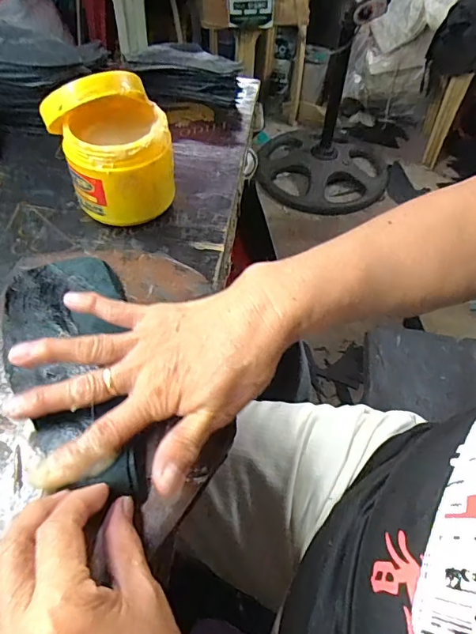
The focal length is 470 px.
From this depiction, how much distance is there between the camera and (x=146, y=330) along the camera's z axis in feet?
0.998

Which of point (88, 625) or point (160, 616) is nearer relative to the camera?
point (88, 625)

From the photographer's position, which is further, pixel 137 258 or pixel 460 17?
pixel 460 17

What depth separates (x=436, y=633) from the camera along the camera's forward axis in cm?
18.8

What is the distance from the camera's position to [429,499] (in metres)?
0.240

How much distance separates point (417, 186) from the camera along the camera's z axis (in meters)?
1.663

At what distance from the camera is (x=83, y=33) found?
168.8 centimetres

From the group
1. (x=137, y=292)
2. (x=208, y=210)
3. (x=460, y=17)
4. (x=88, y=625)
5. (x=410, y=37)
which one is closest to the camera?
(x=88, y=625)

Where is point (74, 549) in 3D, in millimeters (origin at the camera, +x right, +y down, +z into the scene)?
(-75, 107, 214)

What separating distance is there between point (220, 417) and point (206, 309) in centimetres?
6.7

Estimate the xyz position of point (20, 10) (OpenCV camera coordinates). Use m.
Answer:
(-0.782, -1.100, 1.672)

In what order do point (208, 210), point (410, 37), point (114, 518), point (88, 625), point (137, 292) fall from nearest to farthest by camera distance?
1. point (88, 625)
2. point (114, 518)
3. point (137, 292)
4. point (208, 210)
5. point (410, 37)

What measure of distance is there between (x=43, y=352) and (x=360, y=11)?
1361mm

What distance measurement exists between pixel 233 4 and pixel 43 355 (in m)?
1.478

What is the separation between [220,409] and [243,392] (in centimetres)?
1.7

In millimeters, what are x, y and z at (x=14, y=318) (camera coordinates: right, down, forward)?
(-167, 1, 347)

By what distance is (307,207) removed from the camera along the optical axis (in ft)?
5.204

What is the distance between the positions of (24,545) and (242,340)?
5.90 inches

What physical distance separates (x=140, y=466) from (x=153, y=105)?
31.9cm

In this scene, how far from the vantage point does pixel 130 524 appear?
0.255 metres

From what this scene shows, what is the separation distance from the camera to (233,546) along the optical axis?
0.409 metres

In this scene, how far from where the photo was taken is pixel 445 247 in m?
0.297

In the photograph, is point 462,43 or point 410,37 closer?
point 462,43
